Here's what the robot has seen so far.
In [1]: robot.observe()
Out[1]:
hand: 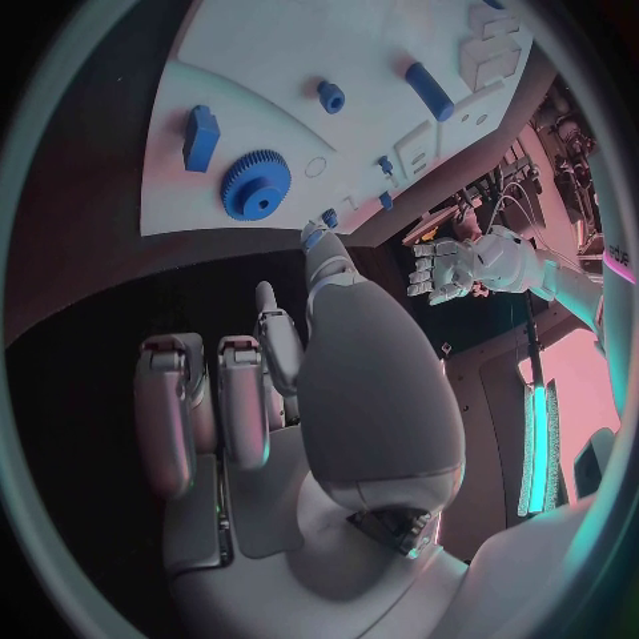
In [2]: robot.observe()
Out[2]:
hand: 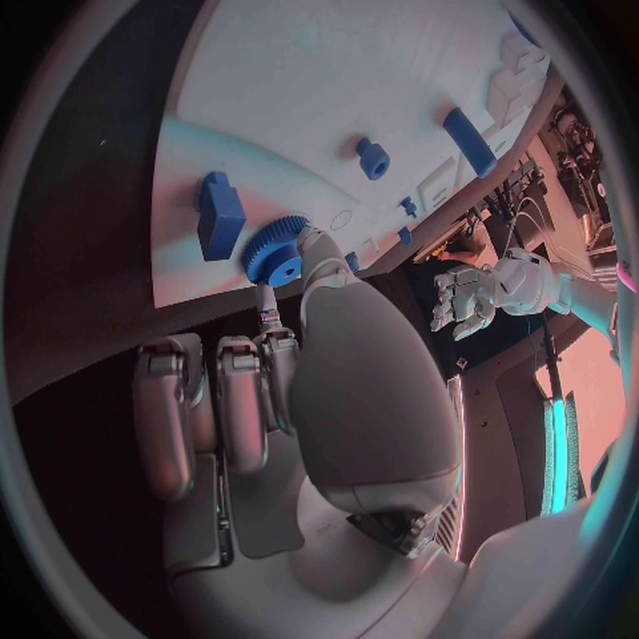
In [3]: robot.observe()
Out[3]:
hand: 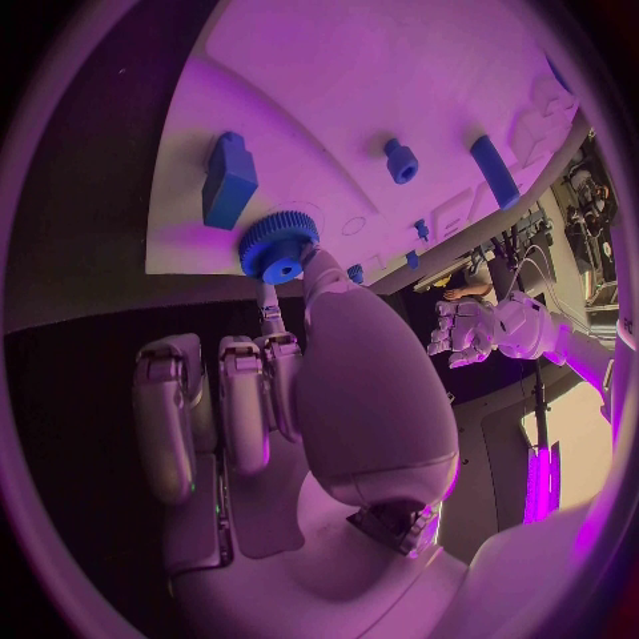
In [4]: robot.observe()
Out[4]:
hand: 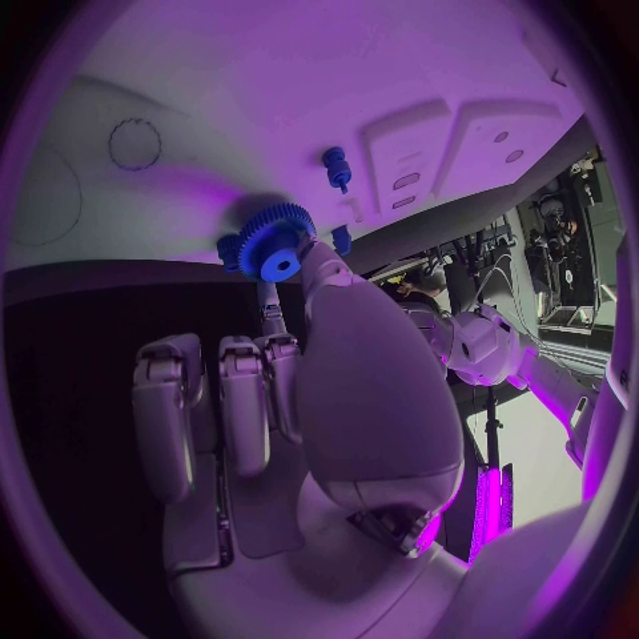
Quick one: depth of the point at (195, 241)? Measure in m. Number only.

0.119

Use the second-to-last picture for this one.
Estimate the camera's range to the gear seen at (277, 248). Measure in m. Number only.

0.116

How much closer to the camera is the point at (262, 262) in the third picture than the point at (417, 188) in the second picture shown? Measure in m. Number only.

0.046

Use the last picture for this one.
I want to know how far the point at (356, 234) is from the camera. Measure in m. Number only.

0.230

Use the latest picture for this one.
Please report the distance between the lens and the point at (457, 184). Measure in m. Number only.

0.129

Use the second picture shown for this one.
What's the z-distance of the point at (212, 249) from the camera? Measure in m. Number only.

0.064

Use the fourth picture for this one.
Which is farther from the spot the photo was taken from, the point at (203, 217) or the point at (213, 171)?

point at (203, 217)

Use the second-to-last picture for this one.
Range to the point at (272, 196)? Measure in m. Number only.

0.090

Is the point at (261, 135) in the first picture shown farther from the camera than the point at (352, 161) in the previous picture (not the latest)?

Yes.

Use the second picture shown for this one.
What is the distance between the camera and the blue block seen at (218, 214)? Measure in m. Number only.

0.054

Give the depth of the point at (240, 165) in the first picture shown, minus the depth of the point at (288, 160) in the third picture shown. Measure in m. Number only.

0.032

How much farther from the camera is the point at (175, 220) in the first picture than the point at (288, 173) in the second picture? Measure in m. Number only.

0.032

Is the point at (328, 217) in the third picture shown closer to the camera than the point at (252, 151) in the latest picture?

No.

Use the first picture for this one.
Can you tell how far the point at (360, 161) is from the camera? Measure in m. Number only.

0.174

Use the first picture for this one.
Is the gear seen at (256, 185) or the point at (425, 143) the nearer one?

gear seen at (256, 185)

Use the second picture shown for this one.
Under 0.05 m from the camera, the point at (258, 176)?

No.

